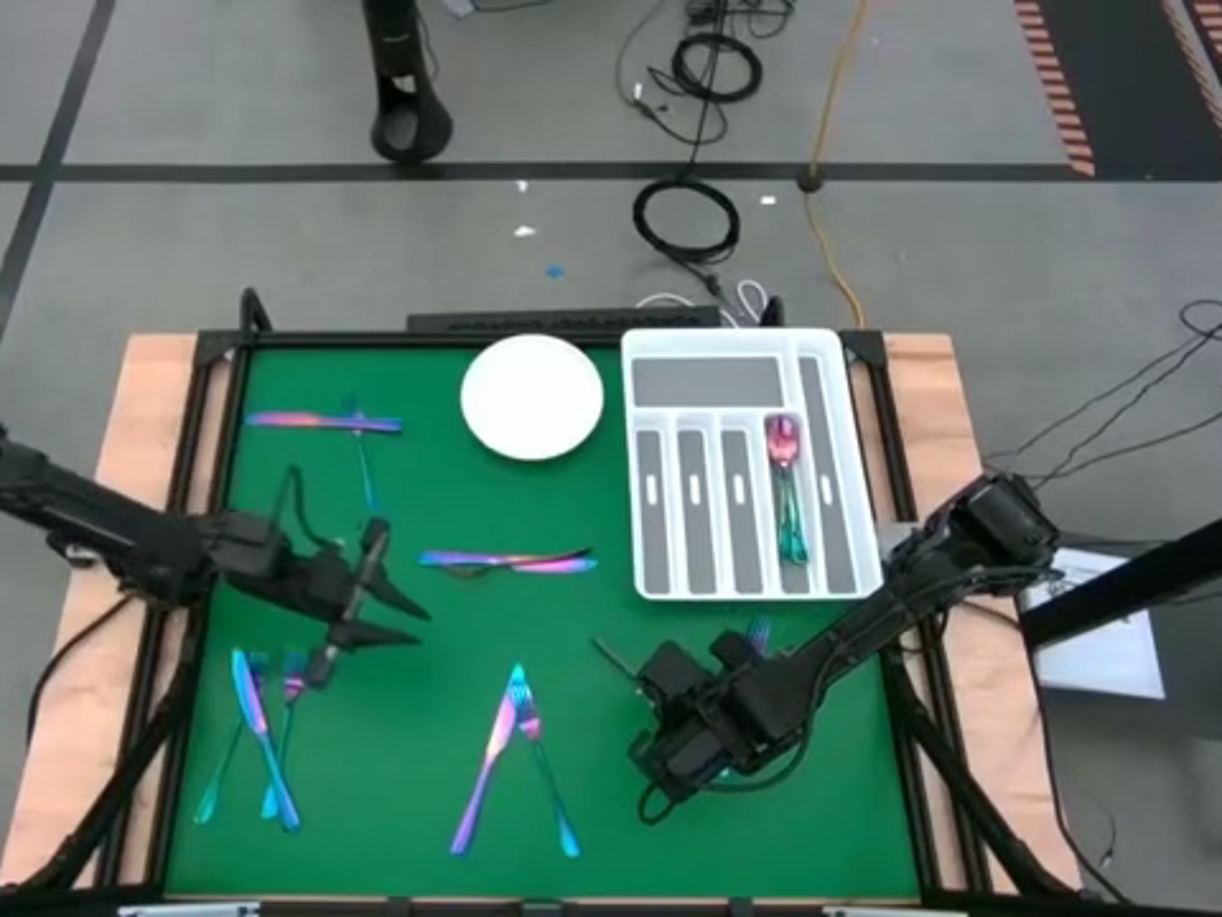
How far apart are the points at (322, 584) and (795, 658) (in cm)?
43.3
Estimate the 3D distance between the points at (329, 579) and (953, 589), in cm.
53.7
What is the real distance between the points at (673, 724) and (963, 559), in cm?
33.7
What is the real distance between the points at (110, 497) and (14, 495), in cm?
8.1
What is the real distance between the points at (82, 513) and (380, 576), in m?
0.283
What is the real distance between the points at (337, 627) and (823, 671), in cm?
45.8
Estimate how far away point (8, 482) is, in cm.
70.9
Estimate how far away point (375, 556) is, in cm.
86.1
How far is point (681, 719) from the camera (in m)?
0.870
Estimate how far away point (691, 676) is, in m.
0.850
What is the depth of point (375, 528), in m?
0.845
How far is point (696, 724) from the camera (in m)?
0.768
